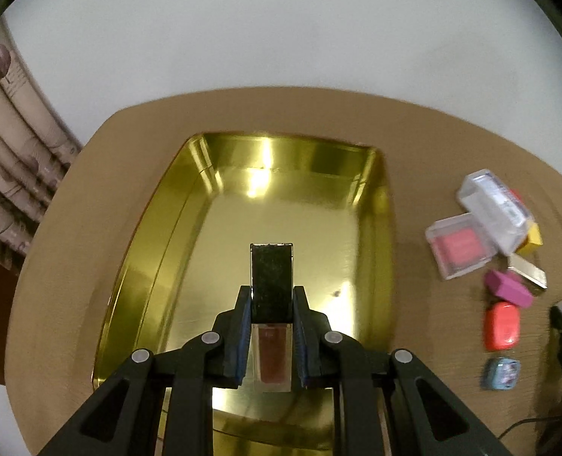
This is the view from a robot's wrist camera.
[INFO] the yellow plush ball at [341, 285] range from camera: no yellow plush ball in view
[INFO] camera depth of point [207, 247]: 20 centimetres
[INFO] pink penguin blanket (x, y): no pink penguin blanket in this image
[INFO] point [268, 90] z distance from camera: 33 centimetres
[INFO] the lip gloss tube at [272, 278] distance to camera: 11 centimetres
